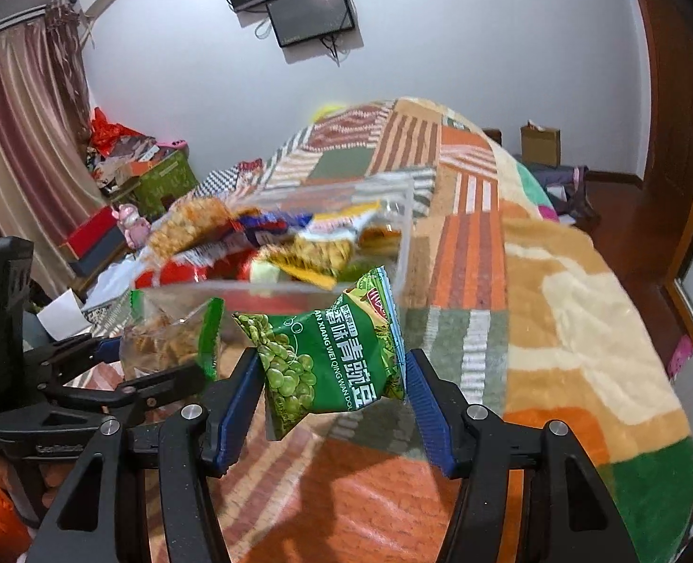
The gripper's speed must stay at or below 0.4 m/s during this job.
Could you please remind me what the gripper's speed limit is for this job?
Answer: 0.4 m/s
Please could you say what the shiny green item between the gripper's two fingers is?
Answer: It is a small sealed snack packet with green peas pictured on it.
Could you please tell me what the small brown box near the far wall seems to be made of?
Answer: Cardboard
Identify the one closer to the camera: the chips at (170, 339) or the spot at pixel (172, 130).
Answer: chips at (170, 339)
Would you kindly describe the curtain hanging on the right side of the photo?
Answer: The curtain is on the left.
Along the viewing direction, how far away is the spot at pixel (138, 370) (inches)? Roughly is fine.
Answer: 6
